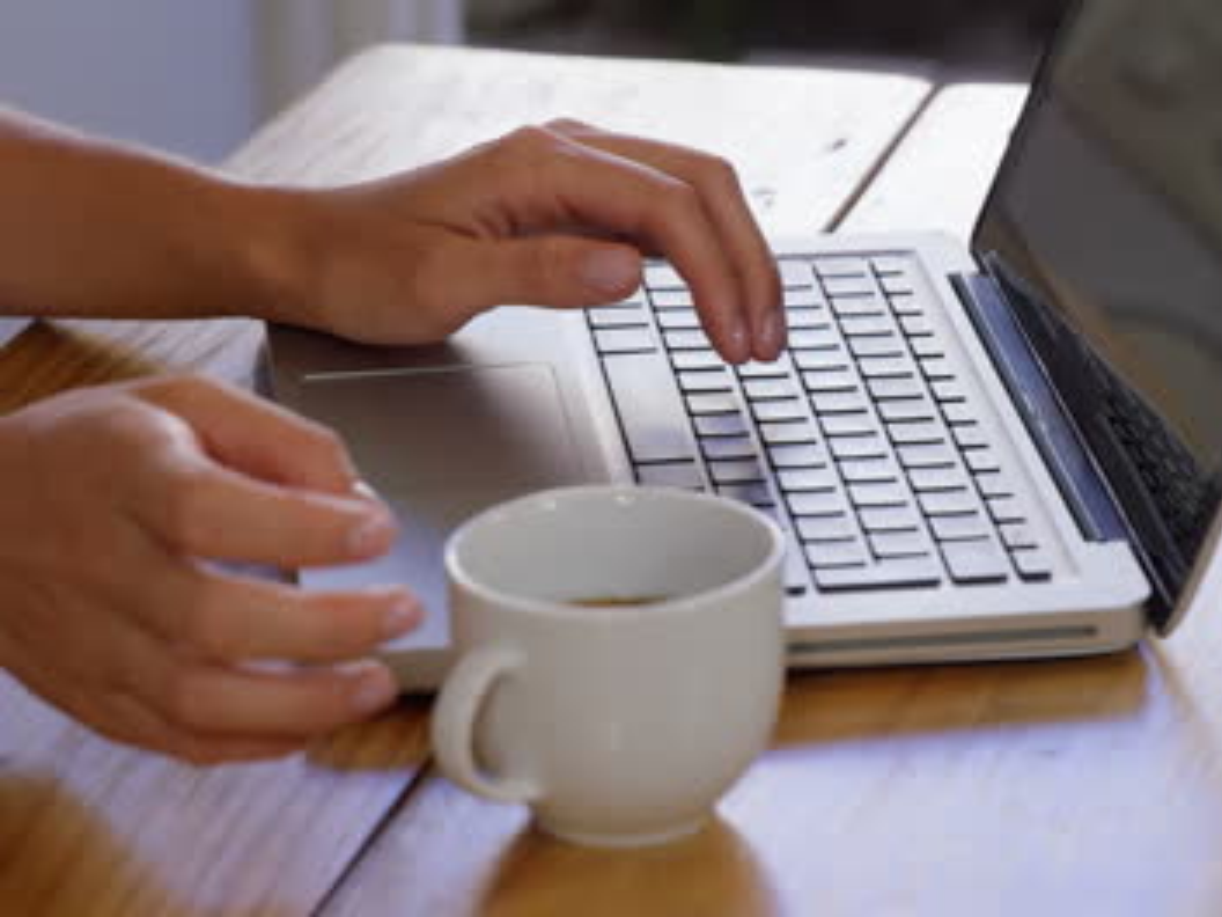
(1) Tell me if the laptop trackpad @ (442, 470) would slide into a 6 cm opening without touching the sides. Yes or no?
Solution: No.
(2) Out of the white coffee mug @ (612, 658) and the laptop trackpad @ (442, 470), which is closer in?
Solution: The white coffee mug is closer to the camera.
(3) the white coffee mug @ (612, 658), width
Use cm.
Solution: Somewhere near 9.6 cm.
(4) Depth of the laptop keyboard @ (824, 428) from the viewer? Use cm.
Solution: 122.4 cm or so.
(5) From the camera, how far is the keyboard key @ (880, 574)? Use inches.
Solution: Close to 43.7 in.
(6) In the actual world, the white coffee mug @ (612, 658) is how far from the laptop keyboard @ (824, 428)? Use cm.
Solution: approx 27.6 cm
